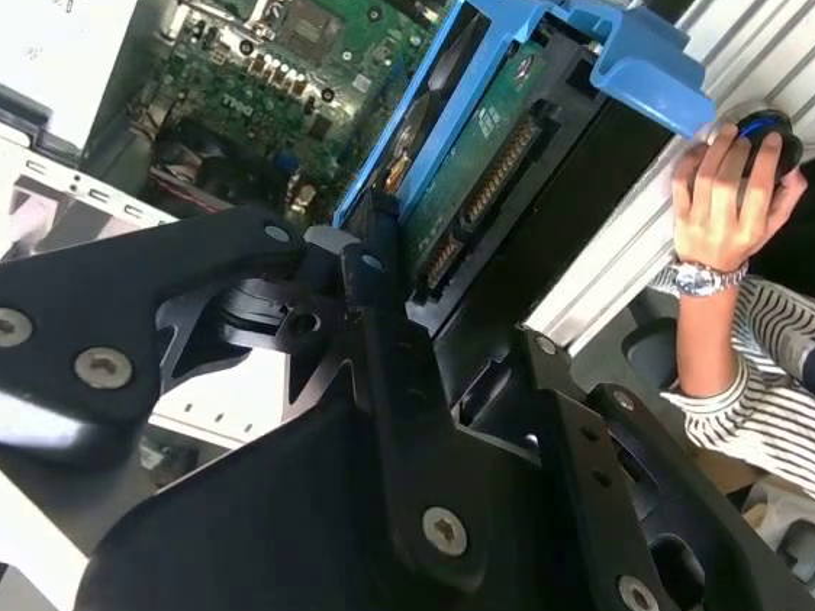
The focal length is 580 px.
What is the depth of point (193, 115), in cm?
48.6
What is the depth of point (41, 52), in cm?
32.0
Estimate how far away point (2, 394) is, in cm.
6.0
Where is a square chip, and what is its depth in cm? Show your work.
Position in the image: (309, 29)
Endpoints: (285, 16), (331, 44)
Span in the image = sqrt((331 - 285)**2 + (44 - 16)**2) = 54 px
Physical span ~ 4.1 cm
Distance = focal length * physical span / span in the image = 580 * 4.1 / 54 = 44.0 cm
